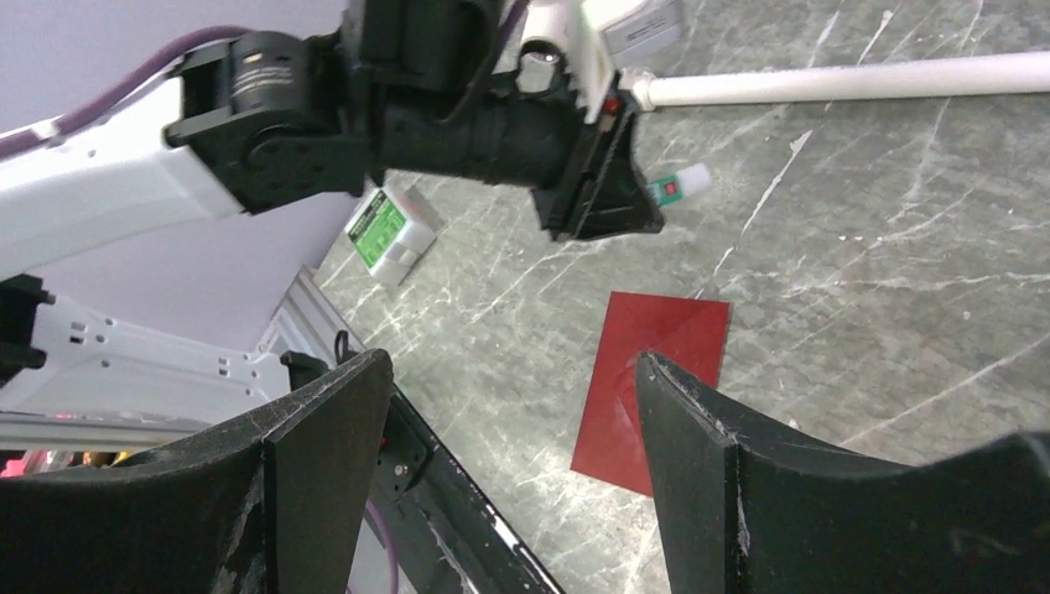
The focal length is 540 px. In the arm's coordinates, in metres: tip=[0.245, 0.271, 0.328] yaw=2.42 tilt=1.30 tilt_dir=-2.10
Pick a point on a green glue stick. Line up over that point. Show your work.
Green glue stick: pixel (676, 186)
Where the gripper would land: (770, 450)
Offset right in the picture ≈ -0.015 m
Offset up in the picture ≈ 0.173 m
Picture right, in the arm's axes = (cos(yaw), sin(yaw)) = (cos(2.42), sin(2.42)) = (-0.751, 0.661)
Picture up, in the arm's axes = (-sin(yaw), cos(yaw)) = (-0.661, -0.751)
Move = offset right · picture right + offset up · picture up = -0.015 · (-0.751, 0.661) + 0.173 · (-0.661, -0.751) = (-0.103, -0.140) m
Target = tip + move = (0.245, 0.271) + (-0.103, -0.140) = (0.142, 0.131) m
Length of the move = √((-0.103)² + (-0.140)²) = 0.174 m
Already lined up (within 0.02 m)? 0.174 ≥ 0.02, so no
